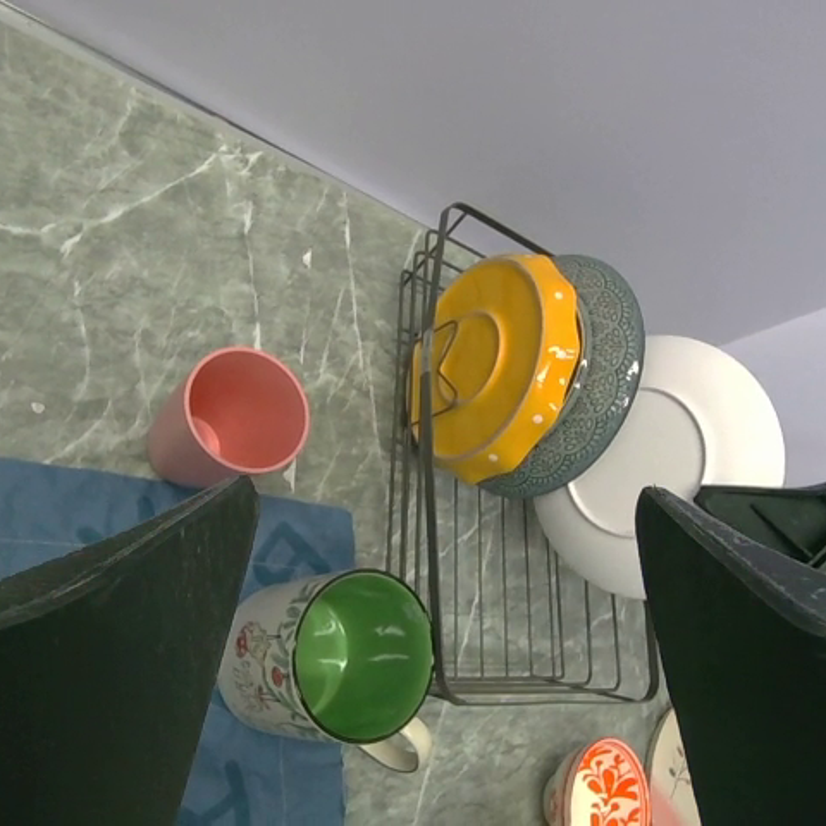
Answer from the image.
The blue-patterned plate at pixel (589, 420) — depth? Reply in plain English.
I'd estimate 20 inches.
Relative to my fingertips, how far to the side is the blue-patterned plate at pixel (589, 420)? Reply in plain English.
Probably 4 inches to the right.
